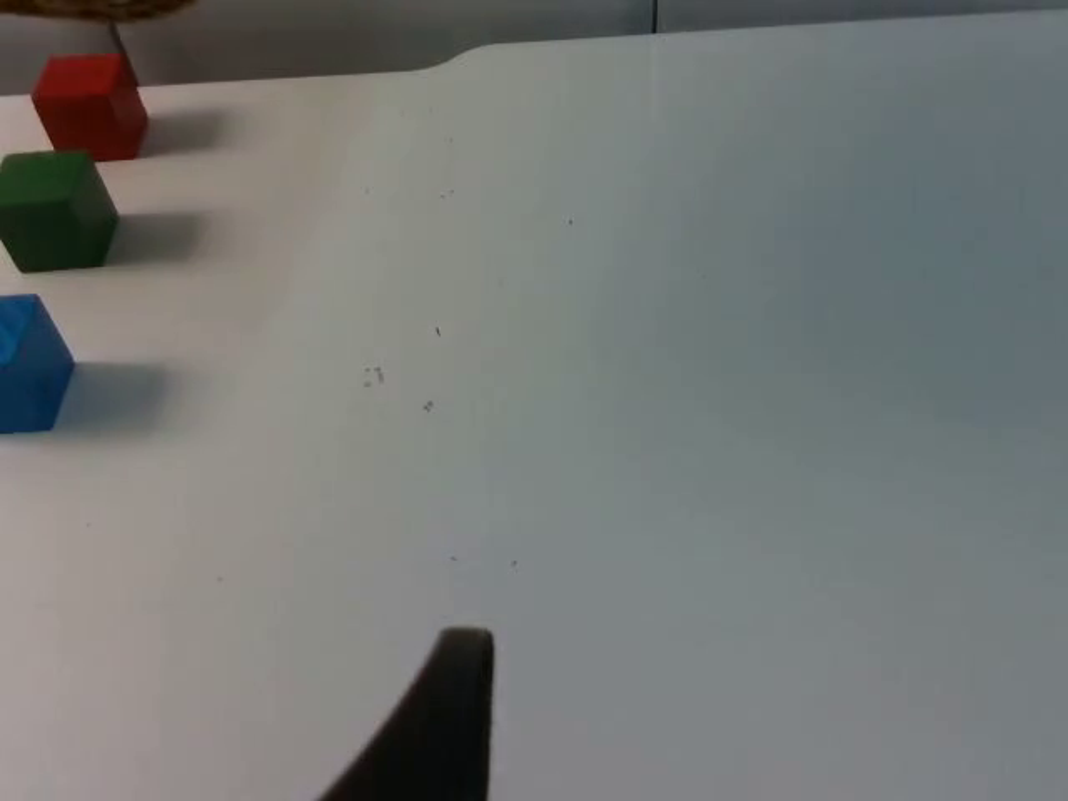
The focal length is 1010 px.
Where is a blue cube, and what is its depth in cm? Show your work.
Pixel: (35, 357)
Endpoints: (36, 296), (36, 431)
Span in the image = 431 - 296 = 135 px
Real span ~ 6.8 cm
Distance = focal length * real span / span in the image = 1010 * 6.8 / 135 = 50.9 cm
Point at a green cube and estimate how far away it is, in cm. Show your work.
Pixel: (57, 209)
Endpoints: (59, 152), (59, 269)
Span in the image = 269 - 152 = 117 px
Real span ~ 6.6 cm
Distance = focal length * real span / span in the image = 1010 * 6.6 / 117 = 57.0 cm
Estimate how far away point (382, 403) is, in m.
0.52
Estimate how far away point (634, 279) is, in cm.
57.0
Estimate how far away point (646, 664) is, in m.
0.42
